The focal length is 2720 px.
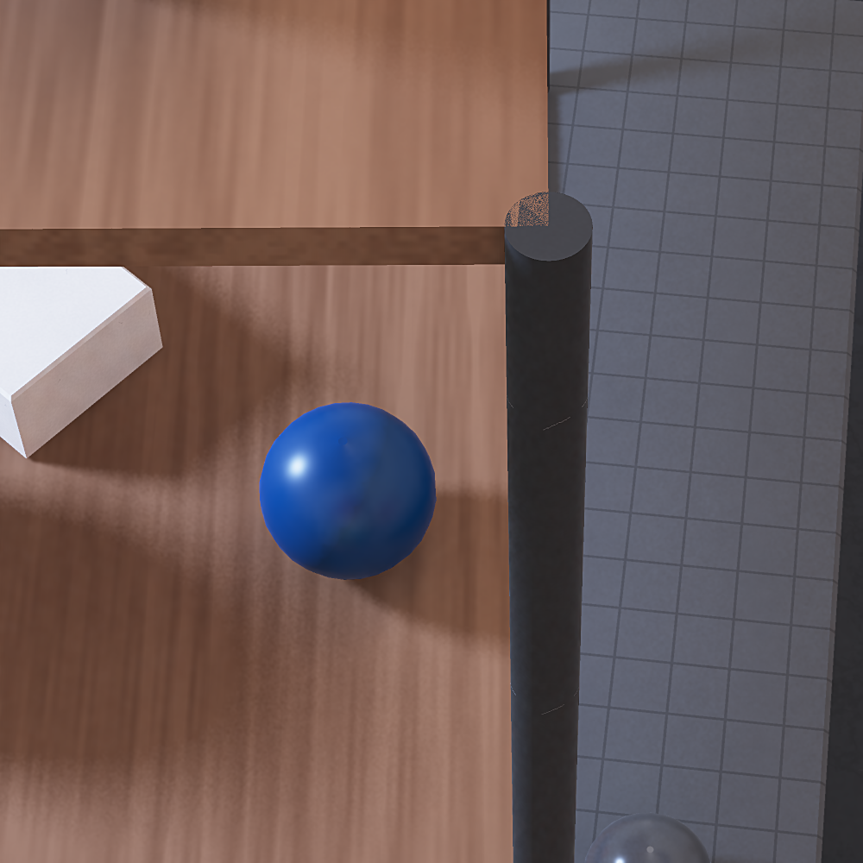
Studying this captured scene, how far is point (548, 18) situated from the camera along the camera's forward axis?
1.081 m

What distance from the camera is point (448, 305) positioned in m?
0.716

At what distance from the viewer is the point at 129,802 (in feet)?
2.088

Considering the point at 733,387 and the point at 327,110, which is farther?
the point at 733,387

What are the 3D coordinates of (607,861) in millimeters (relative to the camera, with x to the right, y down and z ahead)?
(57, 139, 881)

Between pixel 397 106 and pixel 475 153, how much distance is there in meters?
0.015

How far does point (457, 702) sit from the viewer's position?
2.128 feet

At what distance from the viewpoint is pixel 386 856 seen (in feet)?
2.055

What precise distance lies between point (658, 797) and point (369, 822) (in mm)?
319

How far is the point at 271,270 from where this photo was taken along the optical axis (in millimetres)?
724

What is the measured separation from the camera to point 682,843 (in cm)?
88.2

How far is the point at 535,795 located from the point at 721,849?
0.409 m

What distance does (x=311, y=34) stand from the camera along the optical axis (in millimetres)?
415

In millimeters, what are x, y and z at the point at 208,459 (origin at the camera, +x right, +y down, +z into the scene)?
(-57, 7, 690)

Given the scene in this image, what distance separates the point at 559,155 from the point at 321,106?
698mm

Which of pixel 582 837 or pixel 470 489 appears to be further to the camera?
pixel 582 837

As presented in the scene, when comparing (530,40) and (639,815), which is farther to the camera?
(639,815)
